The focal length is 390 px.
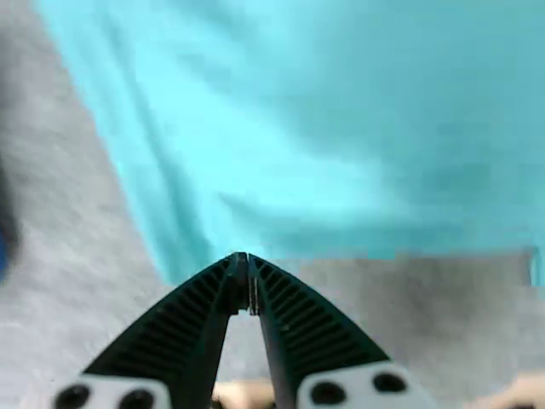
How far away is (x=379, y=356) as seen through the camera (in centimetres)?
8.2

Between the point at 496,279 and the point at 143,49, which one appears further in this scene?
the point at 496,279

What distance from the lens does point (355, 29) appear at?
0.147m

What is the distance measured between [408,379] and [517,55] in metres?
0.140

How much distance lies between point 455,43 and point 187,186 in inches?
5.00

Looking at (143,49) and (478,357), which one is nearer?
(143,49)

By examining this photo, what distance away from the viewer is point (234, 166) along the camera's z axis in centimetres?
17.8

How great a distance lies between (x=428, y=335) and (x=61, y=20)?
25.1 centimetres

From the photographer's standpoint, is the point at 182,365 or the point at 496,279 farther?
the point at 496,279

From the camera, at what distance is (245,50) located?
0.151 metres

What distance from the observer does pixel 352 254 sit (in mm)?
206

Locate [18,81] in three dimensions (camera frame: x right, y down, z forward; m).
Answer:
(-0.099, -0.049, 0.158)

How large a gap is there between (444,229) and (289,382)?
5.87 inches

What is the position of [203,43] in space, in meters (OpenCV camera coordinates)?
(-0.022, -0.060, 0.150)

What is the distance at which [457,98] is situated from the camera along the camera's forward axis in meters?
0.161

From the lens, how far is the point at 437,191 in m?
0.185

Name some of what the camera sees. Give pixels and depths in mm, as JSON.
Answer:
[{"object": "teal shirt", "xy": [324, 129], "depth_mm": 168}]

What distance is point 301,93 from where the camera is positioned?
16.0cm
